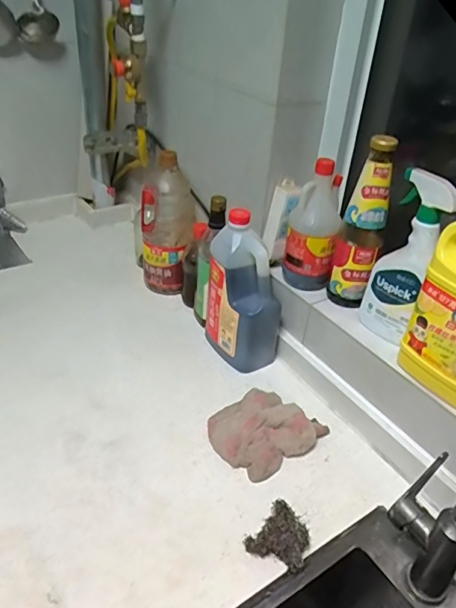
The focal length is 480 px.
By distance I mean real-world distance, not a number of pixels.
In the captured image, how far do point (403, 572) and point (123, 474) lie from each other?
385 mm

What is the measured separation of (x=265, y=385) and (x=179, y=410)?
159 mm

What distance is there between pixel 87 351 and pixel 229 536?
1.489 feet

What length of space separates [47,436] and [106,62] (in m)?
0.929

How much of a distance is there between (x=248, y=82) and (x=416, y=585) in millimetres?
911

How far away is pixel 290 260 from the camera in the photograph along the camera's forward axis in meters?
0.835

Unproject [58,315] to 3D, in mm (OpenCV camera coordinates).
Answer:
(-357, 25, 1010)

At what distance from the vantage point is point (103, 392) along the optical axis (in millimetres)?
801

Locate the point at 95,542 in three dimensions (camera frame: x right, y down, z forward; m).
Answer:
(-0.161, 0.290, 0.586)

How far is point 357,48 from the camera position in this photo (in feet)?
2.435

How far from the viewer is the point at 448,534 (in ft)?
1.681

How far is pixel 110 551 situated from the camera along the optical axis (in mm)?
578

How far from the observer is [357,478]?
70.0cm

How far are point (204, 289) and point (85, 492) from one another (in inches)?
16.24

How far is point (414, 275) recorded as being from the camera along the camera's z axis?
0.681 m

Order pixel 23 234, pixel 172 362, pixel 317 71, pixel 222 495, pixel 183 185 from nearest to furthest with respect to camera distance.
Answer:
pixel 222 495 < pixel 317 71 < pixel 172 362 < pixel 183 185 < pixel 23 234

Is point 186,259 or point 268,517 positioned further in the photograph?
point 186,259

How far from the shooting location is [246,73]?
0.982m

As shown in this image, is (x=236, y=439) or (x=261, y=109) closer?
(x=236, y=439)

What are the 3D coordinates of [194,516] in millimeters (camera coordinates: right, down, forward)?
(-44, 276, 624)

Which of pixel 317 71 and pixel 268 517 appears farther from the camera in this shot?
pixel 317 71

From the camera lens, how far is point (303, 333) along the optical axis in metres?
0.852

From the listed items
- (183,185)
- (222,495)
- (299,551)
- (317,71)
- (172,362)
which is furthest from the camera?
(183,185)
